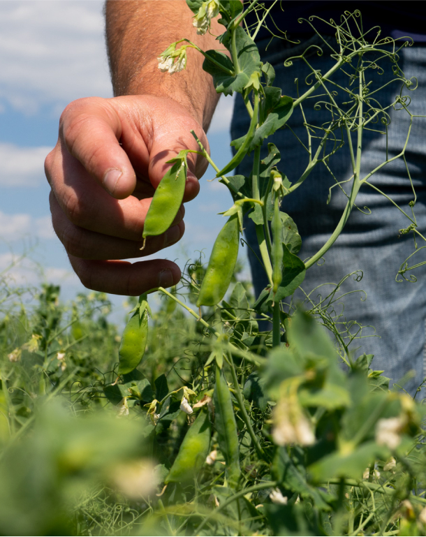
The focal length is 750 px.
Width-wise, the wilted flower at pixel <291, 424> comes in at 1.5 cm.
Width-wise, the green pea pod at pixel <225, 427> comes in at 1.2 cm.
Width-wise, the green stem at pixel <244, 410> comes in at 0.3 cm.
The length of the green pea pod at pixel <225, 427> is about 7.2 cm.
